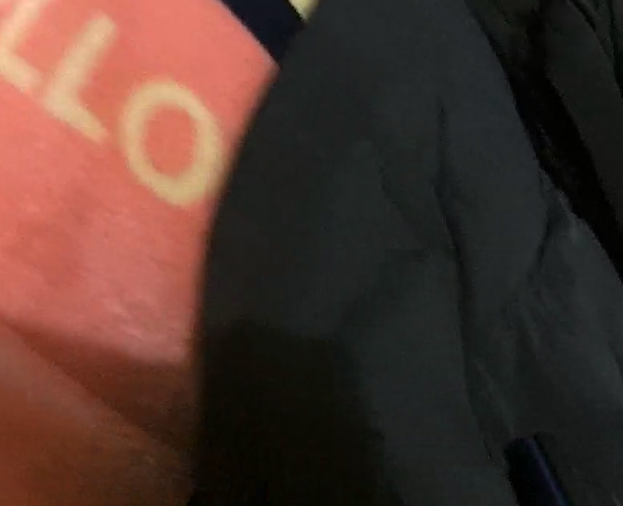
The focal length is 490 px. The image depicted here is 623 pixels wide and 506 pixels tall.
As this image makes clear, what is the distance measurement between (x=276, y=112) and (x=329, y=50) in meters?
0.04

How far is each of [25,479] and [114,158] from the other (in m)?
0.06

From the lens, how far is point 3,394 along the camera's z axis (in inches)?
2.82

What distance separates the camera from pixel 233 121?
11.9cm

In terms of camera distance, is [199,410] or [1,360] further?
[199,410]

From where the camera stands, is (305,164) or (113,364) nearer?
(113,364)

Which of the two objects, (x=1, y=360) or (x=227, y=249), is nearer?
(x=1, y=360)

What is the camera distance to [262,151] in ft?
0.39

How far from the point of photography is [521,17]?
0.883 feet

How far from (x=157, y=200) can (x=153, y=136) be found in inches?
0.59

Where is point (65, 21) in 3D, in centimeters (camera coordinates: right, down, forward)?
(-5.7, -5.3, 9.3)

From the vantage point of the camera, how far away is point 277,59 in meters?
0.14

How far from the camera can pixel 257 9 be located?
0.14 m

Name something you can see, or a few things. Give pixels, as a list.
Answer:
- black puffer jacket [410,255]

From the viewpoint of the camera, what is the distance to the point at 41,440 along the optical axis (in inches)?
2.92

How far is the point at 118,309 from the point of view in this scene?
90mm

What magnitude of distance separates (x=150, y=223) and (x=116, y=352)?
0.03m

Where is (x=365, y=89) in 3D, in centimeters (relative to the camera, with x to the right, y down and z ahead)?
(1.4, -4.9, 14.1)
